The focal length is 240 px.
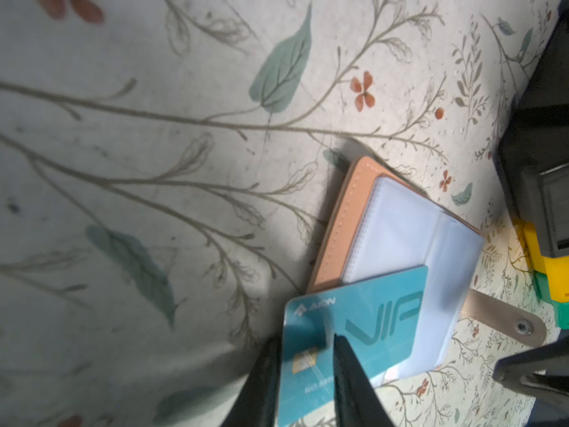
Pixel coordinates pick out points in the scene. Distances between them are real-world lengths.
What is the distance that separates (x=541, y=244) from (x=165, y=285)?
27.1 cm

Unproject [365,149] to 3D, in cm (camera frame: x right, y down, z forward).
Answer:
(3.5, -2.6, 10.0)

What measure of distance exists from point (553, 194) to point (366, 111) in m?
0.149

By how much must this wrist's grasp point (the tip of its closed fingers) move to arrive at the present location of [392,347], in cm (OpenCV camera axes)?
(5.2, 1.9, 3.3)

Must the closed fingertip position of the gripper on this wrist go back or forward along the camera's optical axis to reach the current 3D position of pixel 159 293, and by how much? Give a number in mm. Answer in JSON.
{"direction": "back", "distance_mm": 22}

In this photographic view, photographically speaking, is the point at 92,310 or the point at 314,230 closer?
the point at 92,310

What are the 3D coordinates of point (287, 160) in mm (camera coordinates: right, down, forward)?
(2, -17, 84)

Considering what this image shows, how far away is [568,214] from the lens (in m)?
0.154

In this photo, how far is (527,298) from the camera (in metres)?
0.292

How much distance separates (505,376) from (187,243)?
18.2cm

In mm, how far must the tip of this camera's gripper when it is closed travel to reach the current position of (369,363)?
50

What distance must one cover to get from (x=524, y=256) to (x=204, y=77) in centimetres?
35.6

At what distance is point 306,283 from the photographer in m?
0.099

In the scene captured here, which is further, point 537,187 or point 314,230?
point 537,187

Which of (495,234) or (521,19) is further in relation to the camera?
(495,234)

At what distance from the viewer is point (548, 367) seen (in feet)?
0.375

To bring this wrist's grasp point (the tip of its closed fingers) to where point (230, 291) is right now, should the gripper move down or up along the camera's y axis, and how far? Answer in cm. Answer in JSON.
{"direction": "up", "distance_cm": 2.6}

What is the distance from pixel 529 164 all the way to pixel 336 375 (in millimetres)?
173

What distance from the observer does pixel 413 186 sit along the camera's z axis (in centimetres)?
12.2

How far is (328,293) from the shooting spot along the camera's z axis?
9.5 cm

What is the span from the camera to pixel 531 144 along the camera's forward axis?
0.480 ft

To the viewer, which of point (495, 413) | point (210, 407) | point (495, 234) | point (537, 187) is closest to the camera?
point (210, 407)

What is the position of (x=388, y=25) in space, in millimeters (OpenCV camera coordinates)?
(42, -71, 93)

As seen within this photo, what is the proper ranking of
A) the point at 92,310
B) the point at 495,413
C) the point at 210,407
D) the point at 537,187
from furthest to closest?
the point at 495,413
the point at 537,187
the point at 210,407
the point at 92,310

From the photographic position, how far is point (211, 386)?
3.44 inches

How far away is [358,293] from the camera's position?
0.341 ft

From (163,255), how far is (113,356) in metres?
0.029
